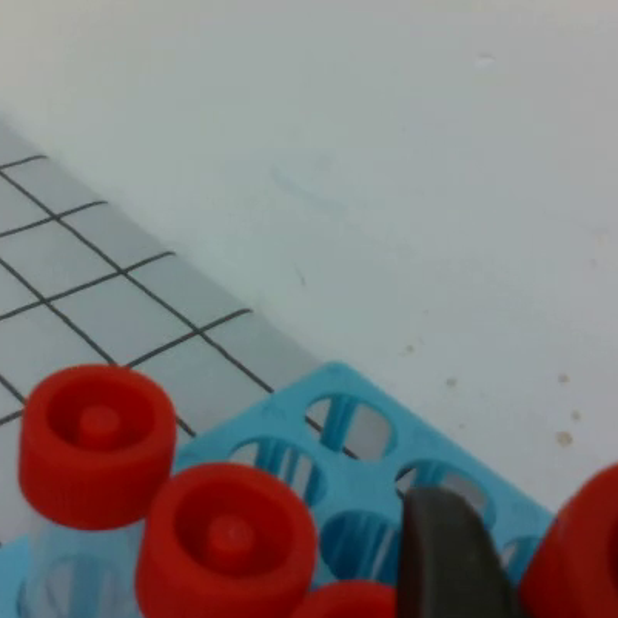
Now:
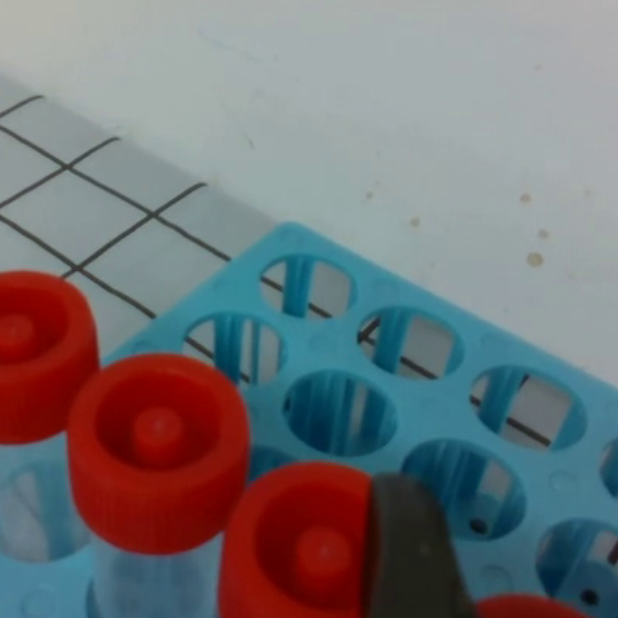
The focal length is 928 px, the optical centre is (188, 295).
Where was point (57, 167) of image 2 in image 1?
[113, 270]
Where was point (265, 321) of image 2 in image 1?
[307, 452]
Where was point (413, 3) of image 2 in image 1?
[483, 182]
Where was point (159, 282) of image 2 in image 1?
[196, 397]
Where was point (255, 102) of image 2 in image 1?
[314, 243]
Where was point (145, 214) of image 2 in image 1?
[191, 330]
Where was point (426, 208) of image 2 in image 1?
[465, 371]
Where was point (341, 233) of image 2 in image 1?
[377, 379]
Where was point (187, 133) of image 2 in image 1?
[242, 260]
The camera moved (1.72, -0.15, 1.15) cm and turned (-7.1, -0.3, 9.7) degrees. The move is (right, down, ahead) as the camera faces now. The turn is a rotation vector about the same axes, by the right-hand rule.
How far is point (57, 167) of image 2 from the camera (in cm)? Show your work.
Match in image 1: (113, 270)
Lens distortion: small
Corrected for the turn = (113, 270) rotated by (7.1, 0.3, -9.7) degrees = (104, 167)
Parallax in x = 104 − 57 = 47 px
Pixels from centre = 104 − 188 = -84 px
Depth = (focal length × move right − pixels from centre × move ahead) / parallax = (928 × 1.72 − (-84) × 1.15) / 47 = (1596.16 − (-96.6)) / 47 = 1692.76 / 47 = 36.0 cm
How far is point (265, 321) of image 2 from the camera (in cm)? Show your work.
Match in image 1: (307, 452)
Lens distortion: small
Corrected for the turn = (307, 452) rotated by (7.1, 0.3, -9.7) degrees = (325, 314)
Parallax in x = 325 − 265 = 60 px
Pixels from centre = 325 − 188 = 137 px
Depth = (focal length × move right − pixels from centre × move ahead) / parallax = (928 × 1.72 − 137 × 1.15) / 60 = (1596.16 − 157.55) / 60 = 1438.61 / 60 = 24.0 cm
